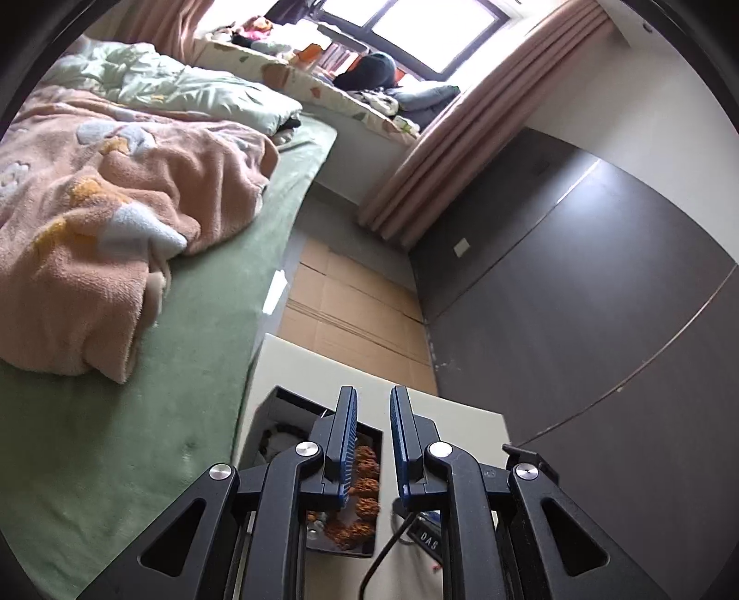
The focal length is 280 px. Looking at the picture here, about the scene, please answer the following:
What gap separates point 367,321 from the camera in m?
1.170

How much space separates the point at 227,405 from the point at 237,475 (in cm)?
18.7

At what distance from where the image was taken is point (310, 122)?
3.455ft

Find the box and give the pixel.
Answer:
[276,406]

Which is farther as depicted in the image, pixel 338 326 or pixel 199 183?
pixel 338 326

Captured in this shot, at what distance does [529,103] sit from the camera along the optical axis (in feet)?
3.416

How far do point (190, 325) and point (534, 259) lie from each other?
3.615ft

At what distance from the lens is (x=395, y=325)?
1269 mm

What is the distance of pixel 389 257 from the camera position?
1661 mm

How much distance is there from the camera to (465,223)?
1443mm

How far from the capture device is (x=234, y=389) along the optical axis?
23.9 centimetres

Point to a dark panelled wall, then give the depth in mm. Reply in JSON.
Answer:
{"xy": [577, 323], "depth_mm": 714}

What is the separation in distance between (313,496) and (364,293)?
1.236 meters

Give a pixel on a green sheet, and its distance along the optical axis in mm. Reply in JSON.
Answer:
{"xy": [138, 392], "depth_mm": 172}

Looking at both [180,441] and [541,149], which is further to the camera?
[541,149]

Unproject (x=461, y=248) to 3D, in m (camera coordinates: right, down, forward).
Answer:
(0.465, -0.377, 1.390)

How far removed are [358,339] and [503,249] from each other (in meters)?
0.734

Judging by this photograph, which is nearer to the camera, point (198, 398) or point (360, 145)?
point (198, 398)

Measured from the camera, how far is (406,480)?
7.2 cm

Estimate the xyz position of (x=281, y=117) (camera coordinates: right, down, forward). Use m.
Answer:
(-0.235, -0.533, 0.578)

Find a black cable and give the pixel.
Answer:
(382, 555)

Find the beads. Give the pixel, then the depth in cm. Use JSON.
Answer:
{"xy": [365, 489], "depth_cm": 18.4}
